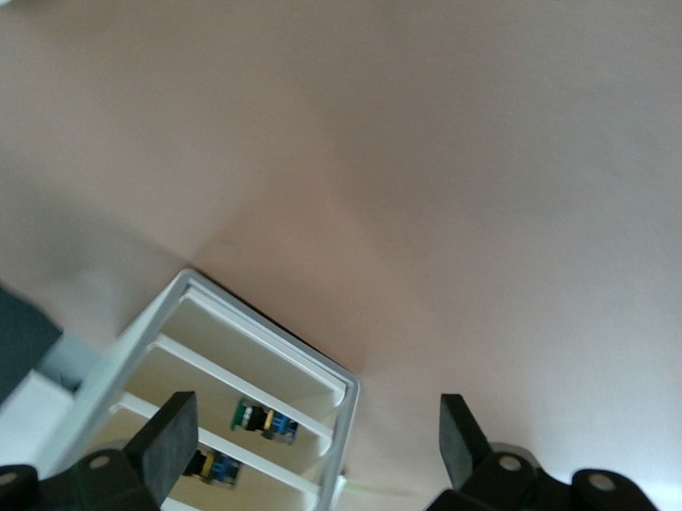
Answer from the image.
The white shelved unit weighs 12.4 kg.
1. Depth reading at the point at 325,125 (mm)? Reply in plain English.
297 millimetres or so.
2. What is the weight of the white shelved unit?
The white shelved unit weighs 12.4 kg.
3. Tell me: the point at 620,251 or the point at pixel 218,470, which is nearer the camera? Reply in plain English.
It's the point at 620,251.
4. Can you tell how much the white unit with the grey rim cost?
No, I can't tell its price from the photo.
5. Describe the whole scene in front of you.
A white shelved unit with a grey rim stands at a tilt in the lower left, with small dark and blue items on its shelves. A plain, pale beige surface fills most of the view. Black gripper parts with round metal fasteners show along the bottom edge, and a dark grey object is at the left edge.
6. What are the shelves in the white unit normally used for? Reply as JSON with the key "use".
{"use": "holding and storing items"}
